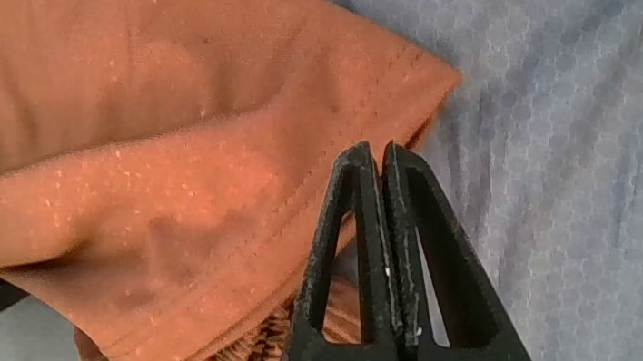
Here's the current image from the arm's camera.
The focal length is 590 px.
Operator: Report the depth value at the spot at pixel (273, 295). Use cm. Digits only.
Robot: 22.0
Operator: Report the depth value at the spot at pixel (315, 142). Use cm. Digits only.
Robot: 20.7
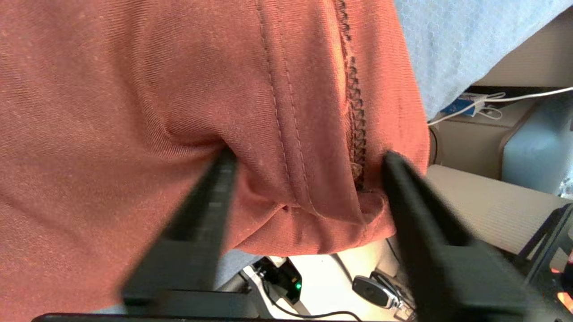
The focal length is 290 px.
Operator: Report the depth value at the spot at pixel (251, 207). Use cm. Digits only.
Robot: 13.0
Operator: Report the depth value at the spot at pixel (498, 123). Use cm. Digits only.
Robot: 111.1
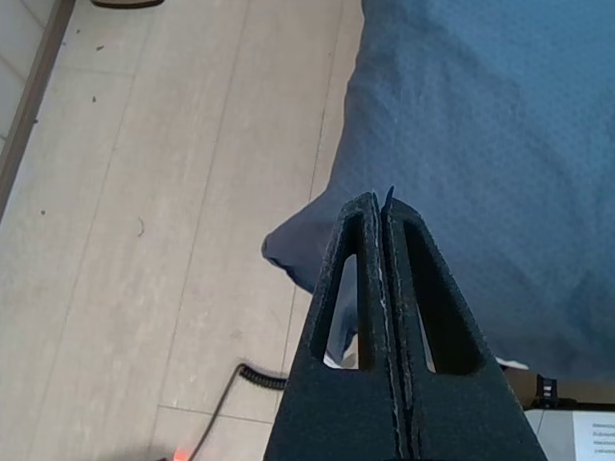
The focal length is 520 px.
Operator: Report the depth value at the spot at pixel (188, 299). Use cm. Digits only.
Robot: 116.7
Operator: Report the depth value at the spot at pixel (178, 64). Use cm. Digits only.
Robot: 132.5
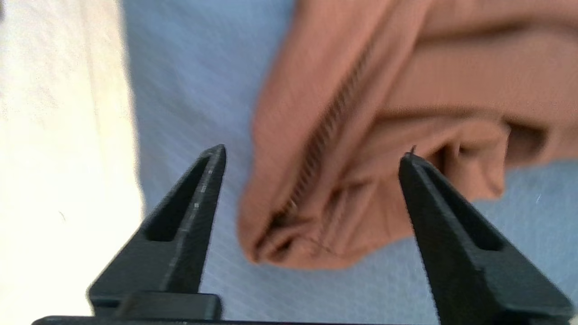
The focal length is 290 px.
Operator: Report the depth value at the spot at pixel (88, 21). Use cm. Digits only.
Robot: 19.3
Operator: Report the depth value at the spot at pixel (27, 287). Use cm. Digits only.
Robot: 19.8
